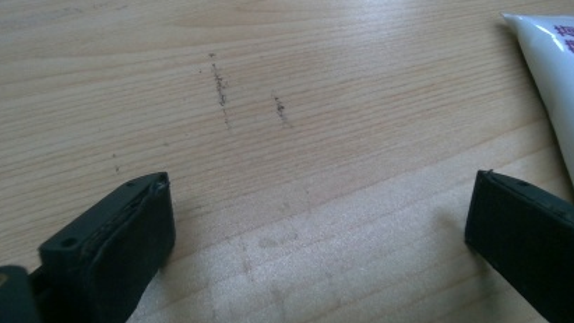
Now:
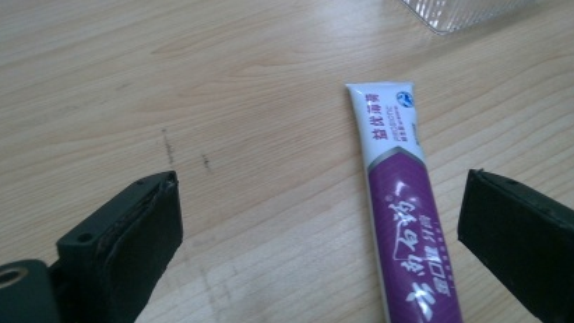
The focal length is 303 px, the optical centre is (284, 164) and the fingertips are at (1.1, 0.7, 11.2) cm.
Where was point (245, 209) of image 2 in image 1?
[349, 189]
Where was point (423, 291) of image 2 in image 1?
out of view
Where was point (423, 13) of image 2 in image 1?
out of view
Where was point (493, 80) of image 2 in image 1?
out of view
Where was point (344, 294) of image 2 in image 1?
out of view
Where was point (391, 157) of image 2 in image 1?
out of view
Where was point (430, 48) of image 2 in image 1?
out of view
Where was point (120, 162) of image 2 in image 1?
[141, 96]
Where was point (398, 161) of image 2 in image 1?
out of view
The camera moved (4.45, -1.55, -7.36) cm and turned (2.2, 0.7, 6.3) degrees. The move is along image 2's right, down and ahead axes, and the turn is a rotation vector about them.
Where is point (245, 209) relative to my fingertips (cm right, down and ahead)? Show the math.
In image 1: (349, 189)
Lens distortion: small
With the camera's turn undone = (349, 189) rotated by (-2.2, -0.7, -6.3) degrees = (348, 194)
Shift in x = 348 - 245 = 103 px
Pixels from centre = 348 - 284 = 64 px
Depth = (focal length * move right - pixels from centre * move ahead) / shift = (303 * 4.45 - 64 * (-7.36)) / 103 = (1348.35 - (-471.04)) / 103 = 1819.39 / 103 = 17.7 cm
Right of the camera = (x - centre x) * depth / focal length = (245 - 284) * 17.7 / 303 = -2.3 cm
Down from the camera = (y - centre y) * depth / focal length = (209 - 164) * 17.7 / 303 = 2.6 cm
From the fingertips = (right, down, depth) - fingertips = (-2.3, 2.6, 17.7) - (1.1, 0.7, 11.2) = (-3.4, 1.9, 6.5) cm
Between the fingers? no
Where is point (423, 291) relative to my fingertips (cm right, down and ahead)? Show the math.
In image 1: out of view, so can't triangulate
Estimated depth ≈ 12.8 cm
Right of the camera = (x - centre x) * depth / focal length = (423 - 284) * 12.8 / 303 = 5.9 cm
Down from the camera = (y - centre y) * depth / focal length = (291 - 164) * 12.8 / 303 = 5.4 cm
From the fingertips = (right, down, depth) - fingertips = (5.9, 5.4, 12.8) - (1.1, 0.7, 11.2) = (4.8, 4.7, 1.6) cm
Between the fingers? no
